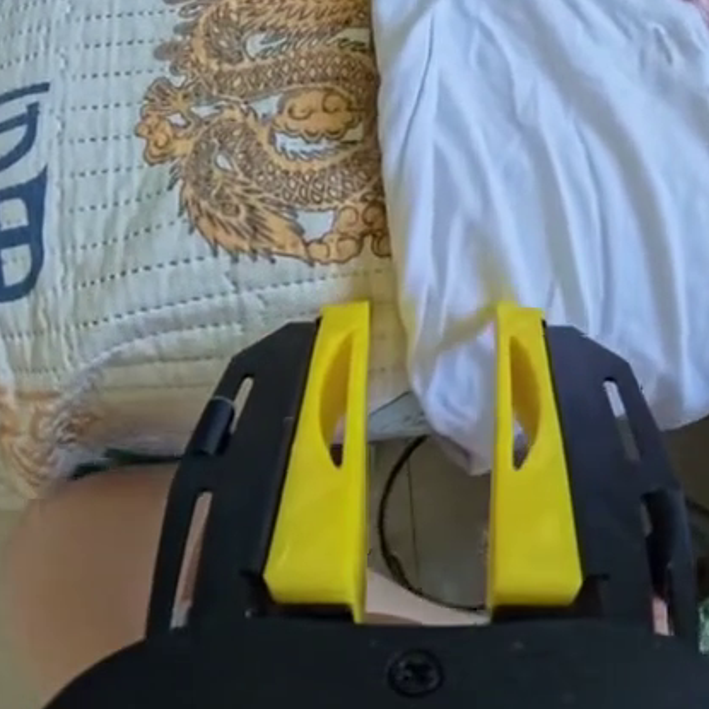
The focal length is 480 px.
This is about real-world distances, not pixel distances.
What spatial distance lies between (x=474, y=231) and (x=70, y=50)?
15.4 cm

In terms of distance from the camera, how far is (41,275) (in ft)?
0.451

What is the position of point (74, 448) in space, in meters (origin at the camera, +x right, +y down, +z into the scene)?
(-0.108, 0.038, 0.170)

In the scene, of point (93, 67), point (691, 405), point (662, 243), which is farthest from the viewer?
point (691, 405)

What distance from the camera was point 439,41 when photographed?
13.8 cm

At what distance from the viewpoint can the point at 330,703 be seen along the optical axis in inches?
1.90

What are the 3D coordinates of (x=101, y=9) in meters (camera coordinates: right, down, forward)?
(-0.095, -0.117, 0.131)

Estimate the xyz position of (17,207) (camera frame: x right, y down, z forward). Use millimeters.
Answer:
(-113, -44, 134)

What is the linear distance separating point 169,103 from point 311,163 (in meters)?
0.052

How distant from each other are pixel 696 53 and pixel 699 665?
22.2 cm

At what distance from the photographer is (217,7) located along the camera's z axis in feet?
0.448

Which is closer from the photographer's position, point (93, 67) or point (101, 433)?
point (93, 67)

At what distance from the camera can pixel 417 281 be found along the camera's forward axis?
0.142 meters

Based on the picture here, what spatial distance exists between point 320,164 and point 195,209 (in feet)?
0.135

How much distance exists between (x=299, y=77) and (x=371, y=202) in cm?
4.9

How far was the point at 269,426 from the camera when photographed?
3.48 inches

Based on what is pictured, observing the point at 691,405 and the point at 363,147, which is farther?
the point at 691,405

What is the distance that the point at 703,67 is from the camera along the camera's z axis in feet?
0.476

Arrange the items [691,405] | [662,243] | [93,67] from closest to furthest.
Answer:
[93,67], [662,243], [691,405]

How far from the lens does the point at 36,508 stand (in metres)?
0.178

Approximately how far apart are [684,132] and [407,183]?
0.405 feet

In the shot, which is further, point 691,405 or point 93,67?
point 691,405

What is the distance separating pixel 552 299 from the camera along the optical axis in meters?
0.157
